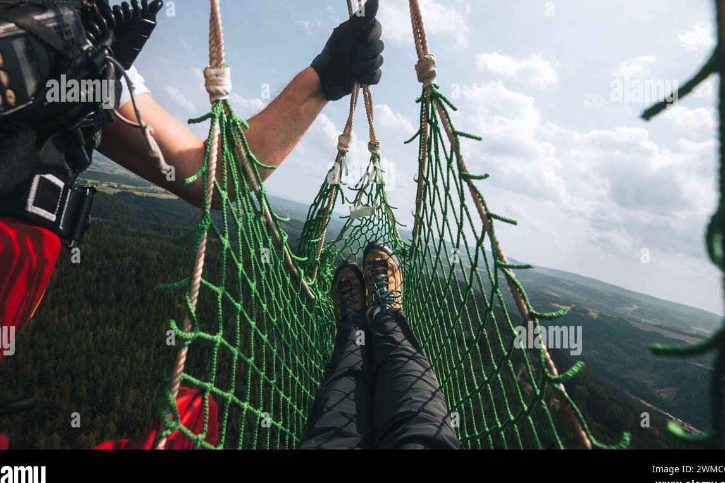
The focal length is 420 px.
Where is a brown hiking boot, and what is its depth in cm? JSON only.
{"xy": [382, 278], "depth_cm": 153.6}
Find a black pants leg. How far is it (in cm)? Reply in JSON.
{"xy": [407, 391], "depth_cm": 95.5}
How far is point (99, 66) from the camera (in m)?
0.664
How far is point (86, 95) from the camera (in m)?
0.670
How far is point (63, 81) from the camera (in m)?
0.635
